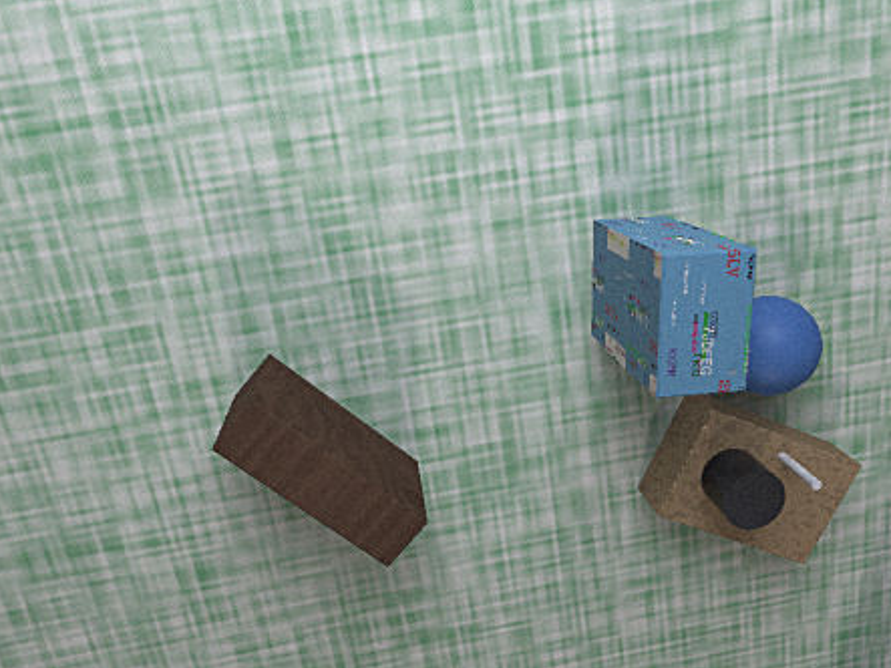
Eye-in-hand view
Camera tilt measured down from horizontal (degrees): 73
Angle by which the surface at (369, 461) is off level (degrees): 90
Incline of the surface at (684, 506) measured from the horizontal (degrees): 0
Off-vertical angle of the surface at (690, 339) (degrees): 90
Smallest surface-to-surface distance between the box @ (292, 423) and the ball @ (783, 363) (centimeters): 14
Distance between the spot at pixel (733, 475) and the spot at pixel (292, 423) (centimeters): 18
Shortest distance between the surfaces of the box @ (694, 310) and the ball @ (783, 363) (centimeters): 2
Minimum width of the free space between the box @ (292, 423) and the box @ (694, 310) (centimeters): 10
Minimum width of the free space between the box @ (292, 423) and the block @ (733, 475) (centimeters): 11
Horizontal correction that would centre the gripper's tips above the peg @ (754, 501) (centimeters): 16
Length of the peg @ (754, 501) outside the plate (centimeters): 2
